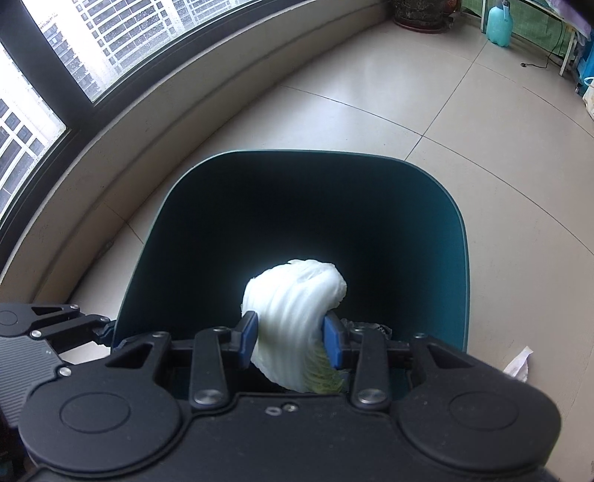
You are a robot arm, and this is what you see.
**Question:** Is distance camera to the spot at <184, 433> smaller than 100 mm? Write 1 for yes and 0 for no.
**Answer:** 1

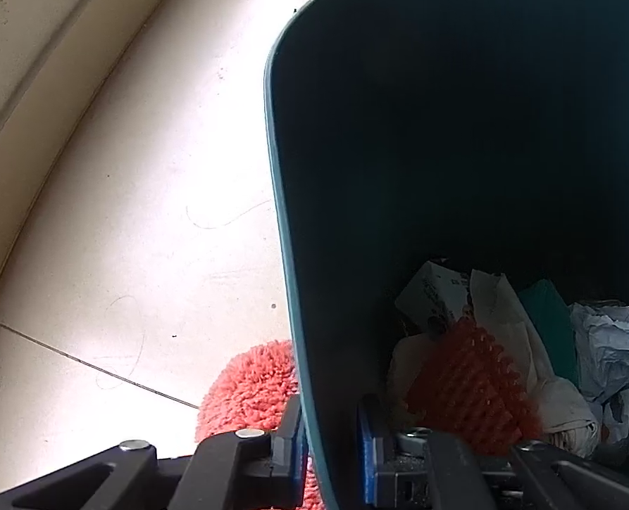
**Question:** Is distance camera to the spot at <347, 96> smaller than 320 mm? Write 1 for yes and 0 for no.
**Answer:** 1

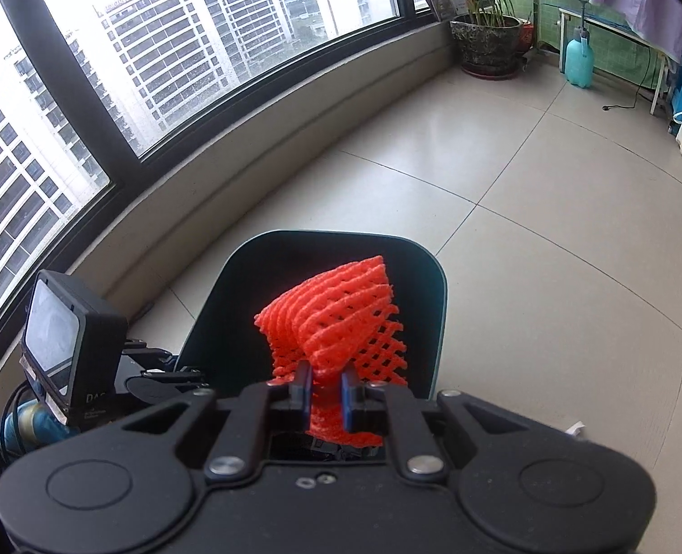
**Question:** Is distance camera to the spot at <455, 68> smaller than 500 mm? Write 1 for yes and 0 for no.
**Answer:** 0

